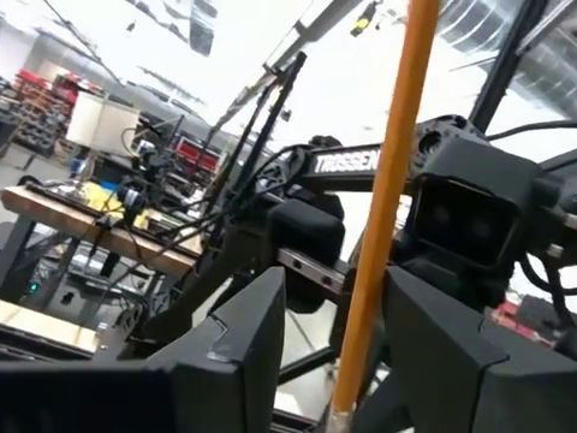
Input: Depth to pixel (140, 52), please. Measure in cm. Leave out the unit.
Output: 476.4
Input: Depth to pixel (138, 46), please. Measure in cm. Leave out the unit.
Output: 474.7
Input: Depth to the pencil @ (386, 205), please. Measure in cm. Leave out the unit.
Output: 9.2
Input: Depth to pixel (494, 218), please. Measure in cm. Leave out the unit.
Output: 16.1
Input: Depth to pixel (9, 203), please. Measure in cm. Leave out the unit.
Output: 143.6
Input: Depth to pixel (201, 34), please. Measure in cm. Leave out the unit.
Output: 453.5
